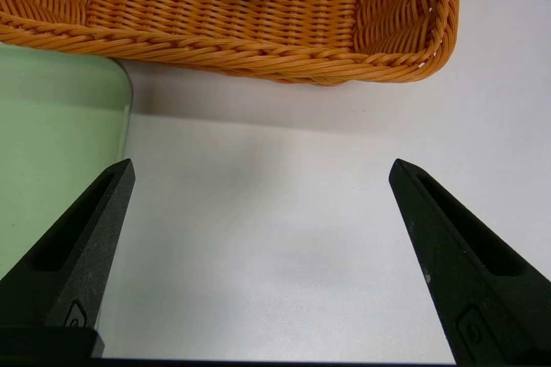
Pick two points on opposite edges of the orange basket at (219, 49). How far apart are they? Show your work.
Physical span ≈ 27.0 cm
Edge pixels: (1, 42), (456, 42)
Apparent span = 456 − 1 = 455 px
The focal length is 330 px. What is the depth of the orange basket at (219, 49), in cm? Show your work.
Distance from the camera = focal length × physical span / apparent span = 330 × 27.0 / 455 = 19.6 cm
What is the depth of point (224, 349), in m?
0.25
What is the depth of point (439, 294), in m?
0.09
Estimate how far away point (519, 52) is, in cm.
29.7
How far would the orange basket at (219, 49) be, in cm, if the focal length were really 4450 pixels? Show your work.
Distance from the camera = focal length × physical span / apparent span = 4450 × 27.0 / 455 = 264.1 cm
